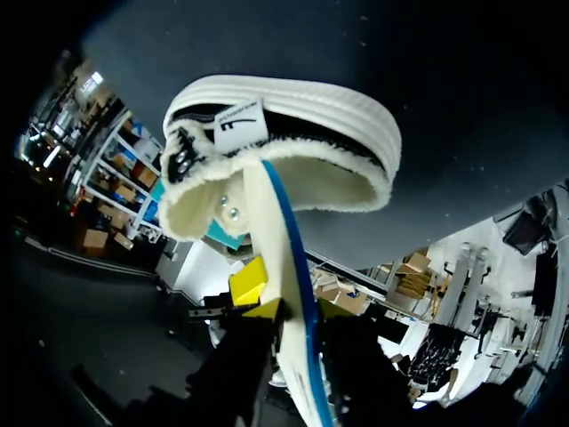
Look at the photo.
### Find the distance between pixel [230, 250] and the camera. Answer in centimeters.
about 191.8 centimeters

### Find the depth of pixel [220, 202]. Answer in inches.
about 6.6 inches

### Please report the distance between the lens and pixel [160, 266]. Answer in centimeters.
about 340.2 centimeters

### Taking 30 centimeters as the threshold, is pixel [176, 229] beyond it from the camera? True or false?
false

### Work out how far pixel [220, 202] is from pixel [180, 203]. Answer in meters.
about 0.053 meters

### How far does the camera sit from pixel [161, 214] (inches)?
about 4.3 inches

